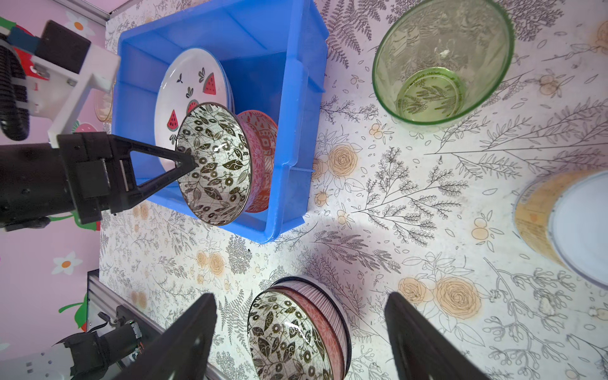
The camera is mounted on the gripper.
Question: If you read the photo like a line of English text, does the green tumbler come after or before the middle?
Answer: after

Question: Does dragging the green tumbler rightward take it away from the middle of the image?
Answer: yes

